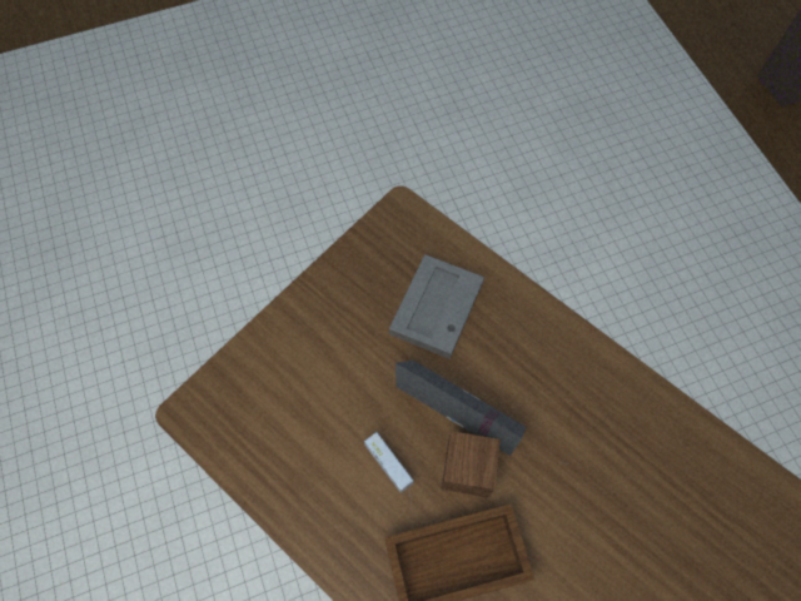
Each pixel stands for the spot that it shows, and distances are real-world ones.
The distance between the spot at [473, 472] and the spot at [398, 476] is 63 mm.
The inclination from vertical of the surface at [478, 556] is 90 deg.
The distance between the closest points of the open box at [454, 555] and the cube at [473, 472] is 12 mm.
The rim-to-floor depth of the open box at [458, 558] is 18 mm.
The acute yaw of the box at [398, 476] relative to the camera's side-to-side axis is 53 deg.
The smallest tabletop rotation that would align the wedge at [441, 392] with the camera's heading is 58 deg.
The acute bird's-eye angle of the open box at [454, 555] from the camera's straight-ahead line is 76 deg.
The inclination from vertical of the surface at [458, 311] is 90 deg.
